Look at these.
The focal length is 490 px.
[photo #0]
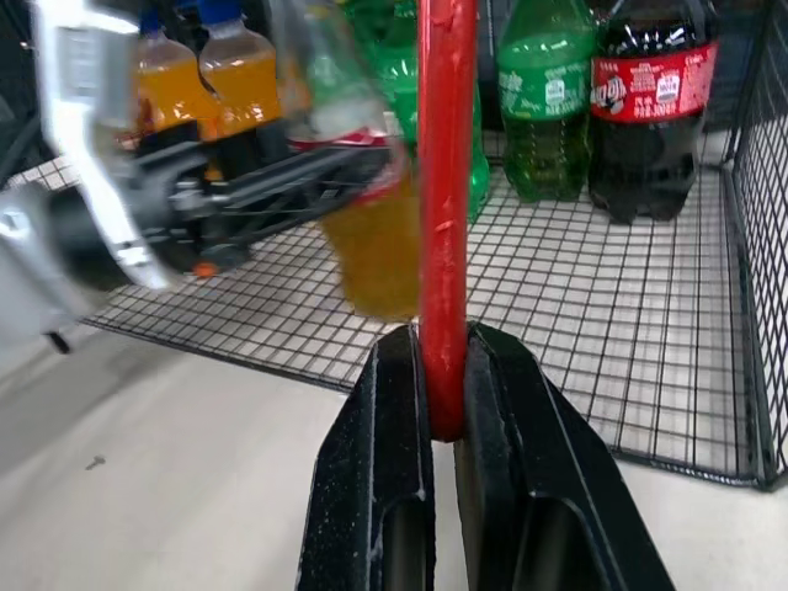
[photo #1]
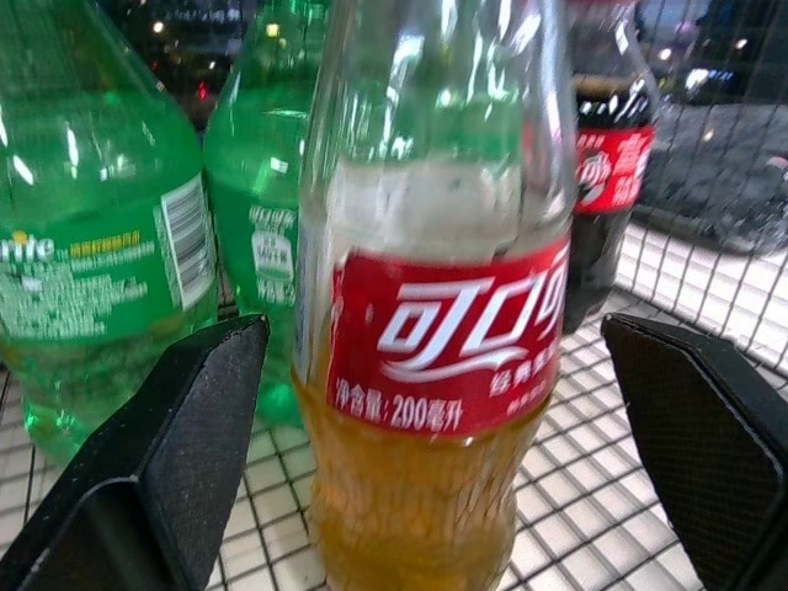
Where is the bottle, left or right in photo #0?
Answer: Right
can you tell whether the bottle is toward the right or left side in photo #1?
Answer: Left
